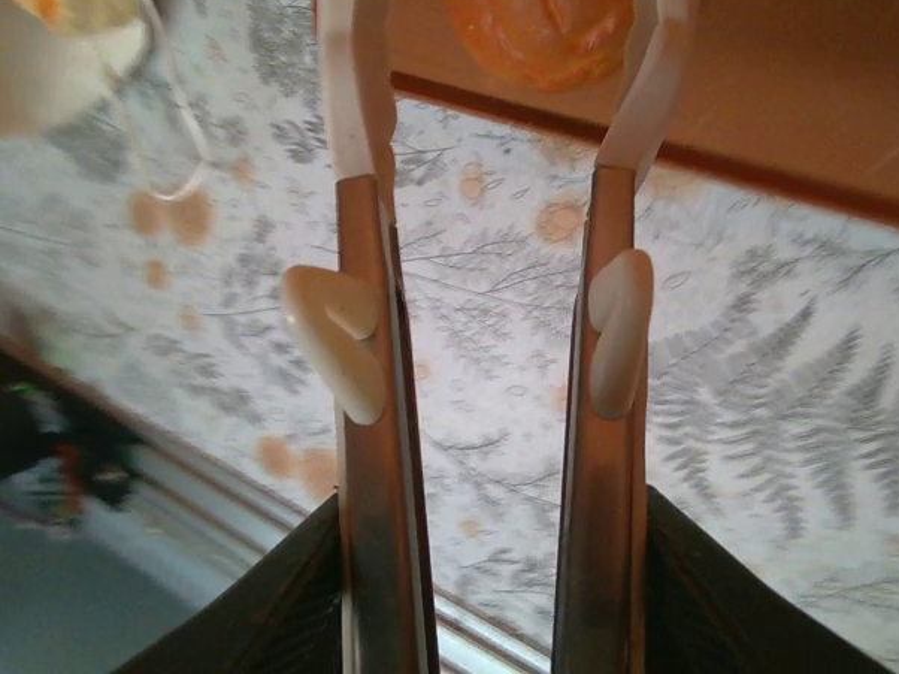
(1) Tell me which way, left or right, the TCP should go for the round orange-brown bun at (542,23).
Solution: right
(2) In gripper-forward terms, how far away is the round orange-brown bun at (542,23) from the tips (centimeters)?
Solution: roughly 15.6 centimeters
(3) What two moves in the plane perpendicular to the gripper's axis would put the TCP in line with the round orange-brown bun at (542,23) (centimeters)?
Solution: 1.9 centimeters to the right / 7.3 centimeters up
